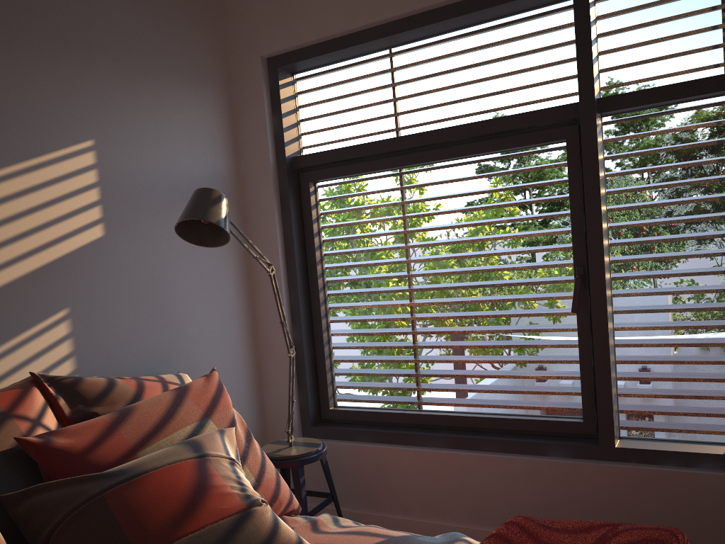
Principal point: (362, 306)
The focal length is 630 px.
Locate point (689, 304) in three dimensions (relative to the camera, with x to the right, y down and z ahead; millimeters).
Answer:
(1278, -6, 2446)

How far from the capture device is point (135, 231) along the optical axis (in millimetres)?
2625

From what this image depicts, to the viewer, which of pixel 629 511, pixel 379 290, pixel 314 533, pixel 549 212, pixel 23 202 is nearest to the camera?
pixel 314 533

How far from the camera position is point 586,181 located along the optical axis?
247cm

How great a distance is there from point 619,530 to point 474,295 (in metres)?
1.46

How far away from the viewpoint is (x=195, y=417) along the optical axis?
2.03 m

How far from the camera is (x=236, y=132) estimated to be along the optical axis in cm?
321

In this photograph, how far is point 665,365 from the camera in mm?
2511

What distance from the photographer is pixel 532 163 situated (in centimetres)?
268

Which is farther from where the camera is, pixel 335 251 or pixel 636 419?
pixel 335 251

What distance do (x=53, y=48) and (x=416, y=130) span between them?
5.01ft

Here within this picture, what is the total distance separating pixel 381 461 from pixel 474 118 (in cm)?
164

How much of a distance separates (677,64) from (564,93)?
42 centimetres

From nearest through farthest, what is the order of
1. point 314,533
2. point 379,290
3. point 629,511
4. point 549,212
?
point 314,533, point 629,511, point 549,212, point 379,290

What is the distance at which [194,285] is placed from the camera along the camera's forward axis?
2906 millimetres

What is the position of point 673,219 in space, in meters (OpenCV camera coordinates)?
(1.21, -0.34, 2.44)

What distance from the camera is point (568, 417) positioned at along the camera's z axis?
8.92 feet

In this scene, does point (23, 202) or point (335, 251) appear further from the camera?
point (335, 251)

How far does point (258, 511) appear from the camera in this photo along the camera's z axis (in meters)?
1.58

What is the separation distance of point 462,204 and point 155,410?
63.7 inches

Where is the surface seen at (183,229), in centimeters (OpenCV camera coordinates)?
(-65, -28, 226)

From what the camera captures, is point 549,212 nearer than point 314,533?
No

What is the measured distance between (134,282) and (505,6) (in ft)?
6.28
